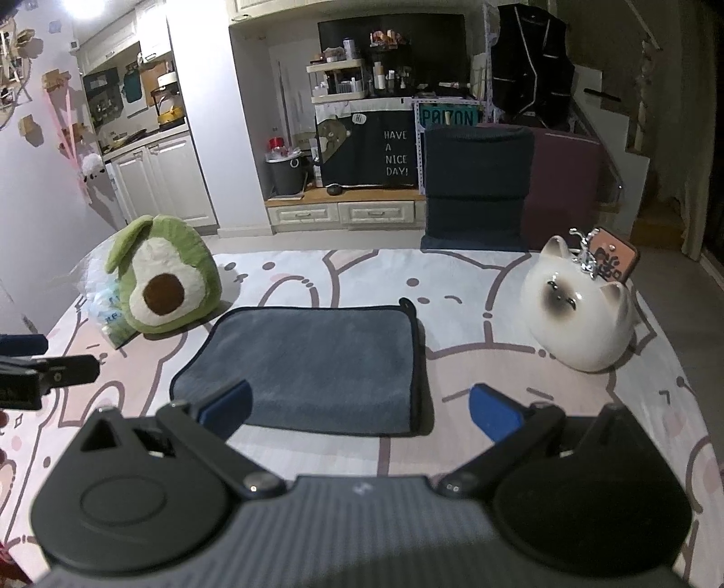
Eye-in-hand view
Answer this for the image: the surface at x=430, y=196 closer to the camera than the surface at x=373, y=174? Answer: yes
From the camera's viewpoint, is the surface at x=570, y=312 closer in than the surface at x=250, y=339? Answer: yes
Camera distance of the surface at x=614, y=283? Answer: 11.7in
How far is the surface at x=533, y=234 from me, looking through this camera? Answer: 69.8in
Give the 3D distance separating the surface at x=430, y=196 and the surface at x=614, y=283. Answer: 35.0in
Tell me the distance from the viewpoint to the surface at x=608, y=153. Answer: 58.9in
